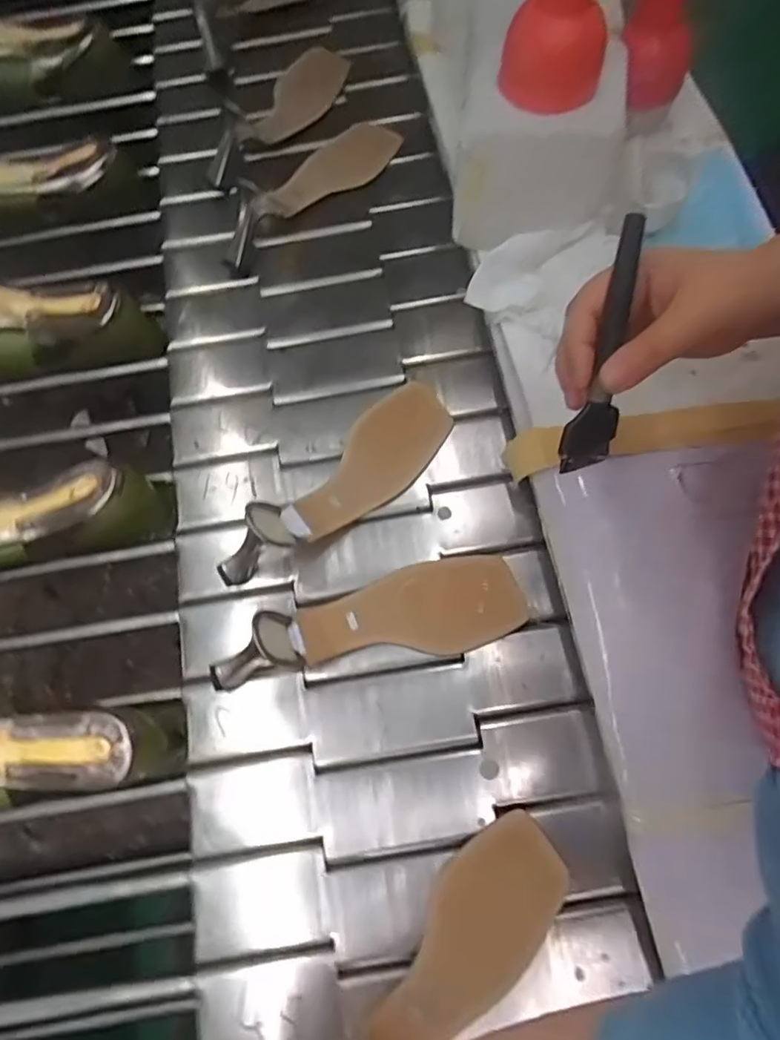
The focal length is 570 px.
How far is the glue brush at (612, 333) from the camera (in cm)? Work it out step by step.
Edge pixels: (642, 213), (567, 473)
Actual size parallel to the image plane ≈ 15.5 cm
Size in the image = sqrt((642 - 567)^2 + (473 - 213)^2) = 271 px
Distance = focal length * actual size / size in the image = 570 * 15.5 / 271 = 32.6 cm
